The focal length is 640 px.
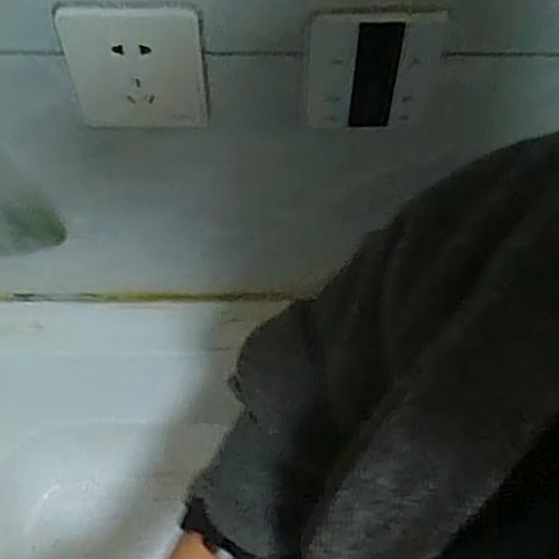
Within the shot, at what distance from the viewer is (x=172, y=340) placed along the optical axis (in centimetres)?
66.6

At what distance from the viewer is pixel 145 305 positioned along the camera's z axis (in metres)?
0.67

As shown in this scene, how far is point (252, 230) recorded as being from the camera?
58.6 centimetres

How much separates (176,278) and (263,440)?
29.3 cm

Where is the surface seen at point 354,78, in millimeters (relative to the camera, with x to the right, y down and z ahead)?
(48, -129, 415)

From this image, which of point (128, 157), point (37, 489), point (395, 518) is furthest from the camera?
point (37, 489)

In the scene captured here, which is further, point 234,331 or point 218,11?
point 234,331

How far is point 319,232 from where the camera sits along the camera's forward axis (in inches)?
22.65

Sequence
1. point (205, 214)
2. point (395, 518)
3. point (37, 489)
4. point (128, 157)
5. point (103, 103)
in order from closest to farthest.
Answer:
1. point (395, 518)
2. point (103, 103)
3. point (128, 157)
4. point (205, 214)
5. point (37, 489)

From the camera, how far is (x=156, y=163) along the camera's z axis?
50.3 centimetres

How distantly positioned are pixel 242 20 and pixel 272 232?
21.7 cm

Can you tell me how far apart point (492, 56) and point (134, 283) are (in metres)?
0.41

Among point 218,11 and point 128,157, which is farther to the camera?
point 128,157

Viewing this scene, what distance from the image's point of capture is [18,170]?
19.94 inches

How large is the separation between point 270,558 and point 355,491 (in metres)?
0.15

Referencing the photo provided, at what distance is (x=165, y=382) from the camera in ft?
2.14

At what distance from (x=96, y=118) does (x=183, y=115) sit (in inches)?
2.42

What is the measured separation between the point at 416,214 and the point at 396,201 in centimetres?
24.2

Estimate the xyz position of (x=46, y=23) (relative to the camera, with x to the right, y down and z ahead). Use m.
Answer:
(-0.142, -0.156, 0.393)

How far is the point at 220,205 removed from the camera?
0.55 m

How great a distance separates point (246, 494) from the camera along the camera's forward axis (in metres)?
0.40

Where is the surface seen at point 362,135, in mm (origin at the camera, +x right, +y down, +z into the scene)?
(59, -103, 462)

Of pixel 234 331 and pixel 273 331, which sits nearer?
pixel 273 331
